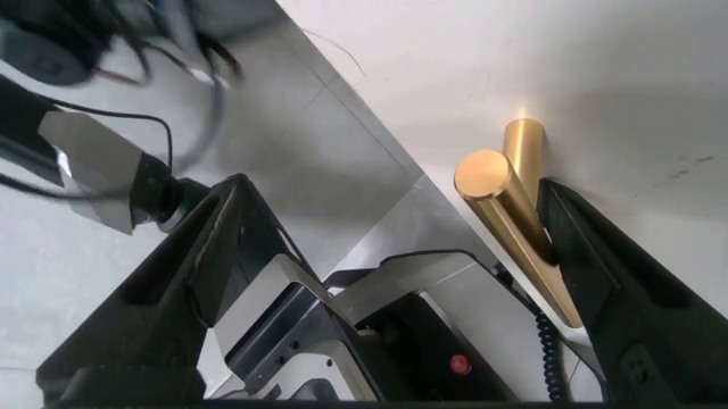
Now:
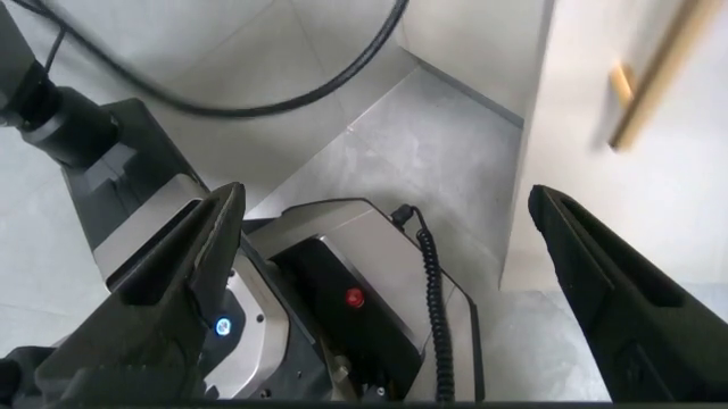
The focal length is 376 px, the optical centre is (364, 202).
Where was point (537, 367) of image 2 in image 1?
out of view
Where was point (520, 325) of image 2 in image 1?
out of view
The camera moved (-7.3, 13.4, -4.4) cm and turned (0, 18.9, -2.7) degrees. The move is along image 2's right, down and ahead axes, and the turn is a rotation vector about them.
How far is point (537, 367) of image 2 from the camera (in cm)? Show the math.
Same point in image 1: out of view, so can't triangulate
Estimated depth ≈ 65.1 cm
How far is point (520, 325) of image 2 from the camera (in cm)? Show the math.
Same point in image 1: out of view, so can't triangulate
Estimated depth ≈ 68.3 cm
